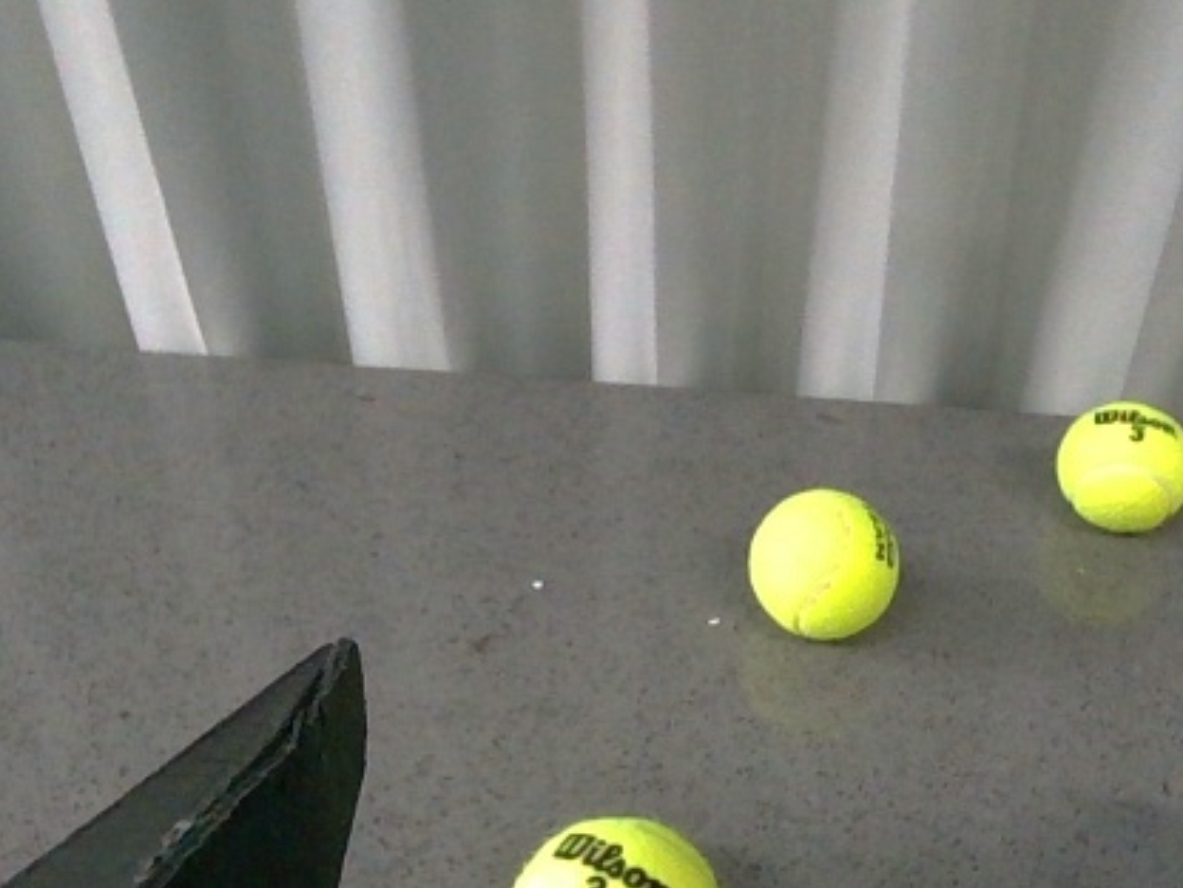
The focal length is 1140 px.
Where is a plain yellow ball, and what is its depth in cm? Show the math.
Location: (1124, 451)
Edge pixels: (1126, 402), (1126, 530)
Apparent span = 530 − 402 = 128 px
True span ≈ 6.7 cm
Distance = focal length × true span / apparent span = 1140 × 6.7 / 128 = 59.7 cm
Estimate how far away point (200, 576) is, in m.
0.539
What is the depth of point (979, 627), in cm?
53.7
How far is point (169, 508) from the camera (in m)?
0.585
